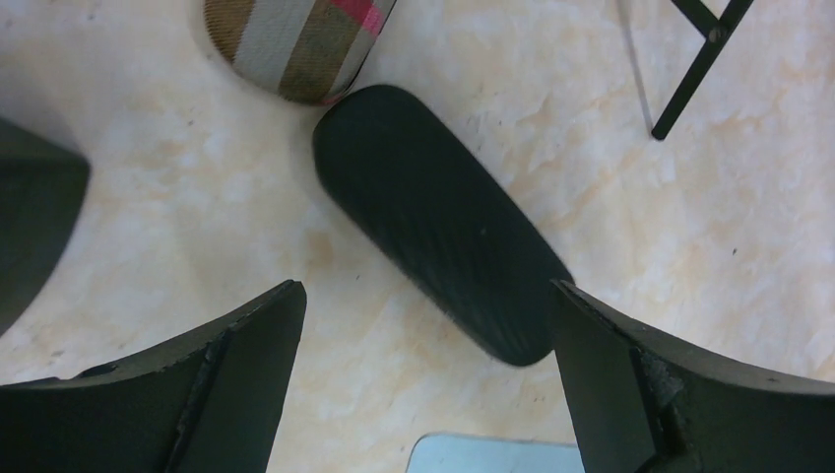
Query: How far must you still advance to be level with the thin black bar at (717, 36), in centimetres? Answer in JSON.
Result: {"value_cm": 12.9}
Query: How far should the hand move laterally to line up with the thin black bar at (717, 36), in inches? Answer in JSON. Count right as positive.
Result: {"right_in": 5.7}
